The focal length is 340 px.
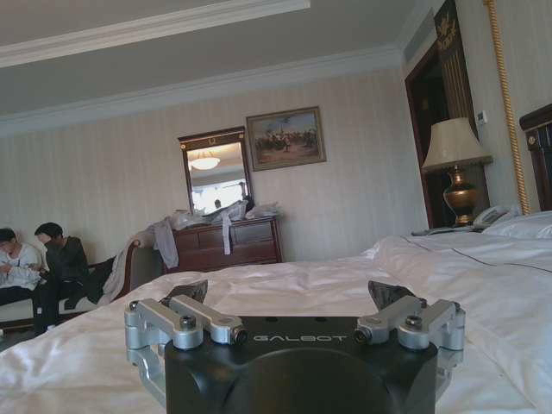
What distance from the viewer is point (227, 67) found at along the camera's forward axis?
3599mm

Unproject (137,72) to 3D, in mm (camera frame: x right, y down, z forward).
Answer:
(-1364, -1393, 3385)

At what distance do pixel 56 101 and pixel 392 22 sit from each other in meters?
3.654

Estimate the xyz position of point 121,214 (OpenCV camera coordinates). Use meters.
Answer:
(-1.741, 0.054, 3.866)

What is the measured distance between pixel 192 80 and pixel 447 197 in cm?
289.6

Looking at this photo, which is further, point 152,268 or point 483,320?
point 152,268

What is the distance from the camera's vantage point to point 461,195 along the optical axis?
226.6 cm

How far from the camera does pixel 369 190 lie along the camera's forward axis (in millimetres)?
3668

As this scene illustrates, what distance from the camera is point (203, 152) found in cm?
376.8

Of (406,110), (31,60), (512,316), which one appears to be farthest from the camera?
(406,110)

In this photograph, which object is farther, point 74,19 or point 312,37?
point 312,37

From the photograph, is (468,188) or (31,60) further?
(31,60)

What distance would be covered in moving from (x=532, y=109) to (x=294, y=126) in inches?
89.28

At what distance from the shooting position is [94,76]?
10.915 feet

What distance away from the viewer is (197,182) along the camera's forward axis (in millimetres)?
3765

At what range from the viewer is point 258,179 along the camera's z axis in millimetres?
3760

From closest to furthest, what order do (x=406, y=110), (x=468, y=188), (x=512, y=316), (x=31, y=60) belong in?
(x=512, y=316), (x=468, y=188), (x=31, y=60), (x=406, y=110)

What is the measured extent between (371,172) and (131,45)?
8.632ft

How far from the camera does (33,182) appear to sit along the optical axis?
3953 millimetres

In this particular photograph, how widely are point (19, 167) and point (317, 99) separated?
3.595 metres

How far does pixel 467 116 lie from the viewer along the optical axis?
2.480m

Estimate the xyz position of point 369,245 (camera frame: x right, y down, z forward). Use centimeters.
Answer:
(105.0, 38.7, 364.8)

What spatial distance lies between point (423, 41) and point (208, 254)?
283.5cm
